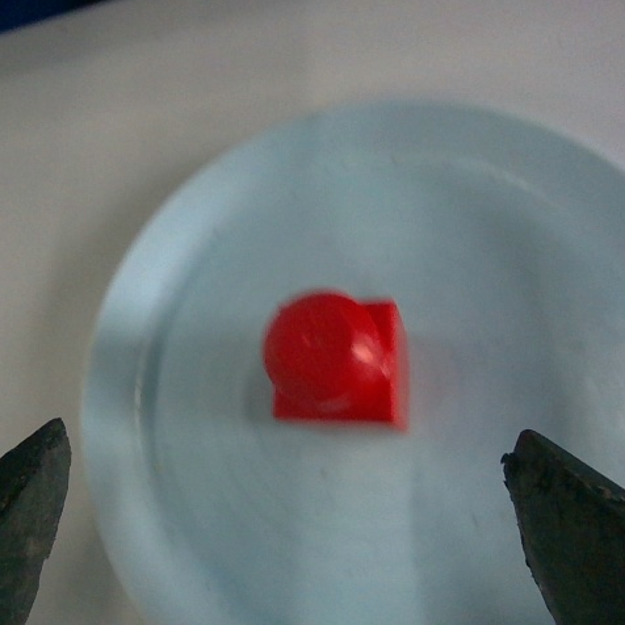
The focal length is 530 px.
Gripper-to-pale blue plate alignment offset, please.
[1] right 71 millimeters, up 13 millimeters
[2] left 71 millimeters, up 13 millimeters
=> [1] right 71 millimeters, up 13 millimeters
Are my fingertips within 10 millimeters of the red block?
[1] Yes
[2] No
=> [2] No
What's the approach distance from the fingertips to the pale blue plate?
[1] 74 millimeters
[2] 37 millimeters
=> [1] 74 millimeters
